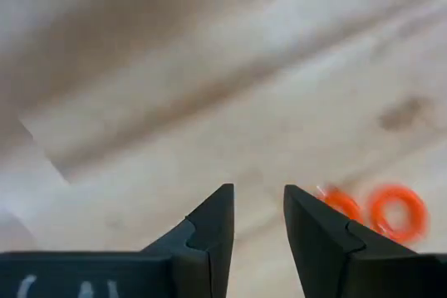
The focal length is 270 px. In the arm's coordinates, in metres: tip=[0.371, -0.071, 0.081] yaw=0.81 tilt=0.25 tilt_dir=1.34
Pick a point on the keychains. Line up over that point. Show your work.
Keychains: pixel (395, 211)
Going straight down, the gripper lands at: (229, 155)
Gap right in the picture ≈ 0.132 m
Gap up in the picture ≈ -0.051 m
Picture right, in the arm's axes = (cos(yaw), sin(yaw)) = (cos(0.81), sin(0.81)) = (0.689, 0.724)
Picture up, in the arm's axes = (-sin(yaw), cos(yaw)) = (-0.724, 0.689)
Move = gap right * picture right + gap up * picture up = 0.132 * (0.689, 0.724) + (-0.051) * (-0.724, 0.689) = (0.128, 0.060) m
Target = tip + move = (0.371, -0.071) + (0.128, 0.060) = (0.499, -0.011) m
Distance to move = sqrt(0.128^2 + 0.060^2) = 0.141 m
Lined up before the move (within 0.02 m)? 0.141 >= 0.02, so no
